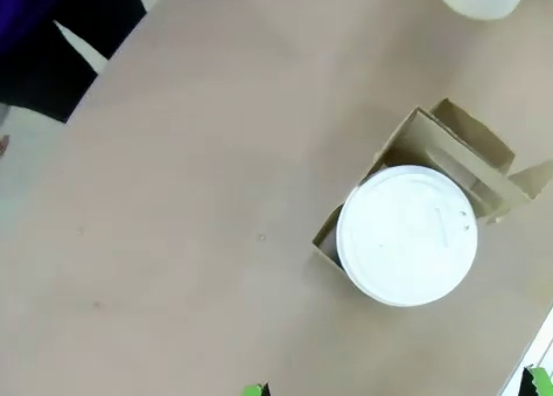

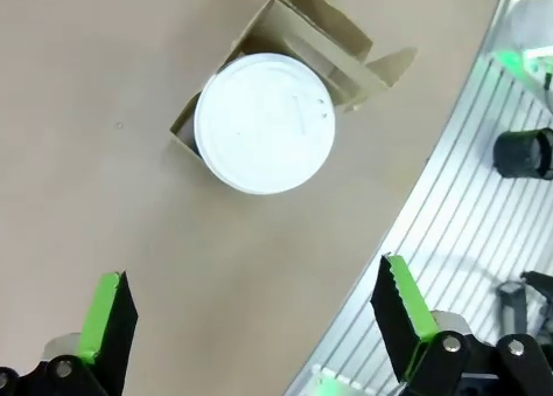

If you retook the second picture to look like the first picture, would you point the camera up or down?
Up
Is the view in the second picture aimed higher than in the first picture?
No
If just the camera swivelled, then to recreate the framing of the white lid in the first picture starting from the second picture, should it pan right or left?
Left
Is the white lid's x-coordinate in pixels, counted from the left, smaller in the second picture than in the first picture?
Yes
